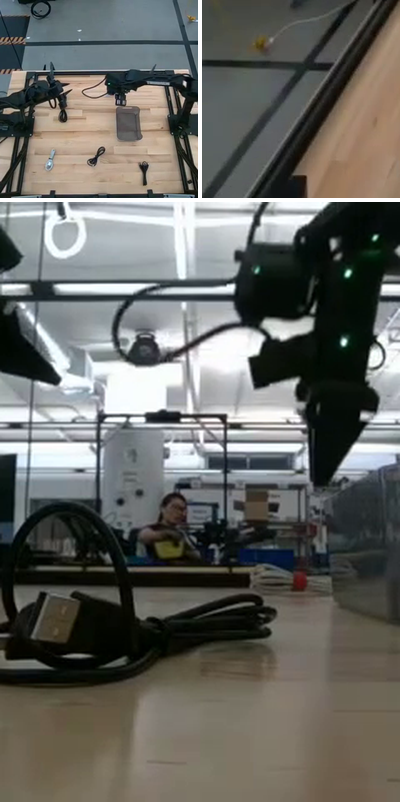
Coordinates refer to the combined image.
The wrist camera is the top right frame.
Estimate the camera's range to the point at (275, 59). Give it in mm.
Roughly 2523 mm

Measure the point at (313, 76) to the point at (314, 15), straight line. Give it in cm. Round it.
Roughly 74 cm

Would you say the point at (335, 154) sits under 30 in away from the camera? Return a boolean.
True

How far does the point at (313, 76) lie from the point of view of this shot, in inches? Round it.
Roughly 87 in

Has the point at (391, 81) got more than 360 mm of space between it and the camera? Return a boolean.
True

